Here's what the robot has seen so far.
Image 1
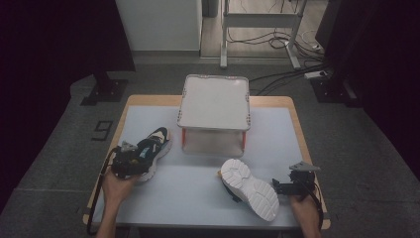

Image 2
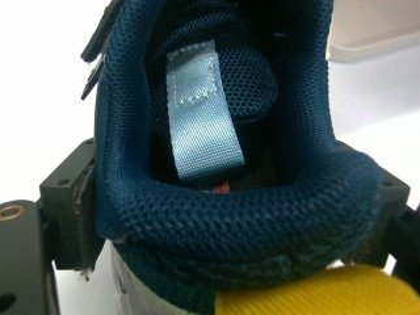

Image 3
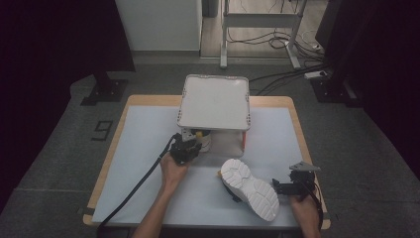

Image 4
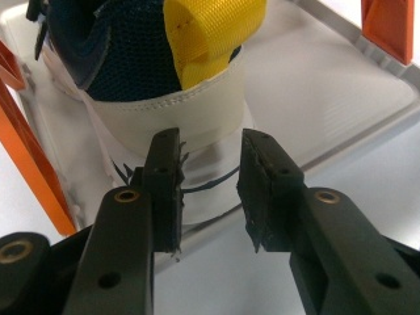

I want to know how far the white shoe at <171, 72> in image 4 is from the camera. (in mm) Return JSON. {"result_mm": 91}
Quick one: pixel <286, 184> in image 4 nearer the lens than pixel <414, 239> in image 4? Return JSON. {"result": true}
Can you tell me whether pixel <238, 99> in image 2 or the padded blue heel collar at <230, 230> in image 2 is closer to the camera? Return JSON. {"result": "padded blue heel collar at <230, 230> in image 2"}
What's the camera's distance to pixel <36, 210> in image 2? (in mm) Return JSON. {"result_mm": 71}
